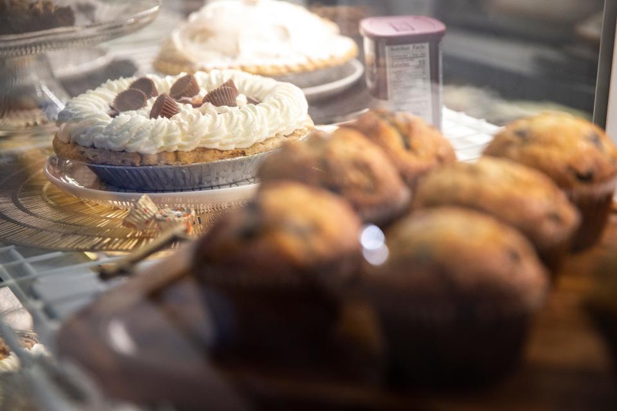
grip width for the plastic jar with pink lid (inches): 2.9
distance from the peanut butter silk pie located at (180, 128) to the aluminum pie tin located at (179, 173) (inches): 1.7
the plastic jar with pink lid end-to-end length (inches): 4.4
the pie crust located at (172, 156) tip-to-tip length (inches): 9.3
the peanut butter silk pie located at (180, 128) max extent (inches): 9.5
